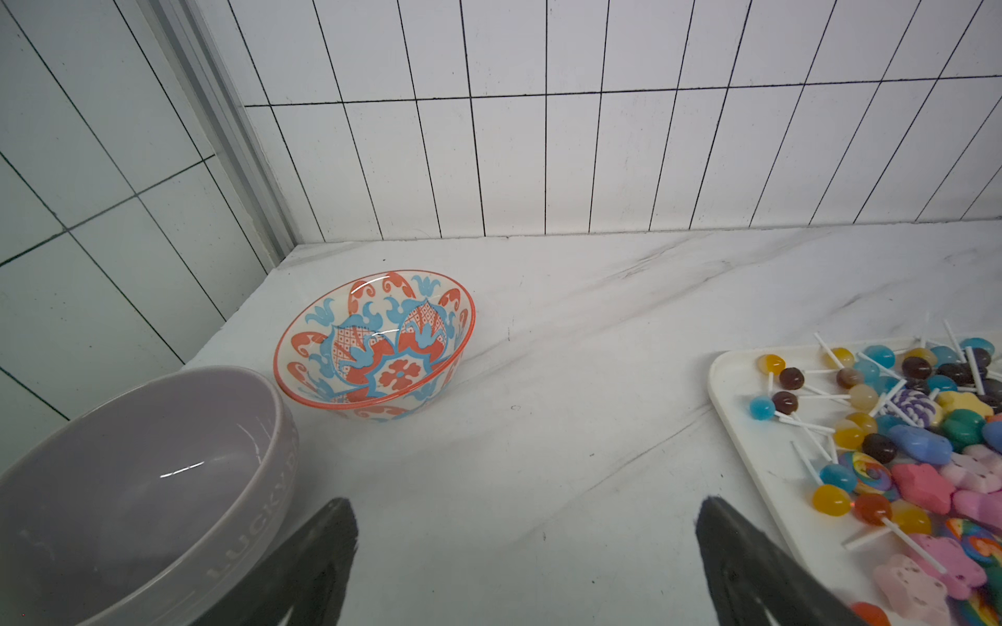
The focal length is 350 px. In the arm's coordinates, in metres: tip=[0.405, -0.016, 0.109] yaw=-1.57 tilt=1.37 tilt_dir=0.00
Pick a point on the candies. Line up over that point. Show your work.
Candies: pixel (921, 460)
Spot straight below the gripper: (524, 619)
Gap right in the picture ≈ 0.214 m
Gap up in the picture ≈ 0.058 m
Picture right, in the arm's axes = (cos(yaw), sin(yaw)) = (cos(-1.57), sin(-1.57)) = (0.001, -1.000)
Picture up, in the arm's axes = (-sin(yaw), cos(yaw)) = (1.000, 0.001)
Move = gap right × picture right + gap up × picture up = 0.214 × (0.001, -1.000) + 0.058 × (1.000, 0.001) = (0.058, -0.214) m
Target = tip + move = (0.405, -0.016) + (0.058, -0.214) = (0.463, -0.230) m
Distance to move = √(0.058² + (-0.214)²) = 0.222 m
Lined up already (within 0.02 m)? 0.222 ≥ 0.02, so no
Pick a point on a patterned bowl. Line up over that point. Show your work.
Patterned bowl: pixel (373, 342)
Spot straight below the gripper: (524, 619)
Gap right in the picture ≈ -0.108 m
Gap up in the picture ≈ 0.148 m
Picture right, in the arm's axes = (cos(yaw), sin(yaw)) = (cos(-1.57), sin(-1.57)) = (0.001, -1.000)
Picture up, in the arm's axes = (-sin(yaw), cos(yaw)) = (1.000, 0.001)
Move = gap right × picture right + gap up × picture up = -0.108 × (0.001, -1.000) + 0.148 × (1.000, 0.001) = (0.148, 0.108) m
Target = tip + move = (0.405, -0.016) + (0.148, 0.108) = (0.553, 0.092) m
Distance to move = √(0.148² + 0.108²) = 0.183 m
Lined up already (within 0.02 m)? 0.183 ≥ 0.02, so no
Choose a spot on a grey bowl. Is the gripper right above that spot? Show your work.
Grey bowl: pixel (136, 488)
Spot straight below the gripper: (524, 619)
Gap right in the picture ≈ -0.183 m
Gap up in the picture ≈ 0.040 m
Picture right, in the arm's axes = (cos(yaw), sin(yaw)) = (cos(-1.57), sin(-1.57)) = (0.001, -1.000)
Picture up, in the arm's axes = (-sin(yaw), cos(yaw)) = (1.000, 0.001)
Move = gap right × picture right + gap up × picture up = -0.183 × (0.001, -1.000) + 0.040 × (1.000, 0.001) = (0.040, 0.183) m
Target = tip + move = (0.405, -0.016) + (0.040, 0.183) = (0.445, 0.167) m
Distance to move = √(0.040² + 0.183²) = 0.187 m
Lined up (within 0.02 m)? 0.187 ≥ 0.02, so no
